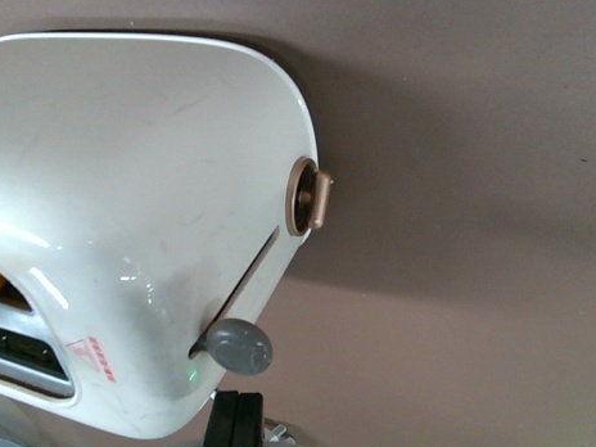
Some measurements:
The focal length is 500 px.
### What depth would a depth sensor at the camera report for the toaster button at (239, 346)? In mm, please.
165 mm

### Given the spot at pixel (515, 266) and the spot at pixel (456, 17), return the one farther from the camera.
The spot at pixel (515, 266)

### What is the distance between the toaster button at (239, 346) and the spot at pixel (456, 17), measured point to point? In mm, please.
167 mm

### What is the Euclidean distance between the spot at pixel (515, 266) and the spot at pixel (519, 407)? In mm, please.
123 mm

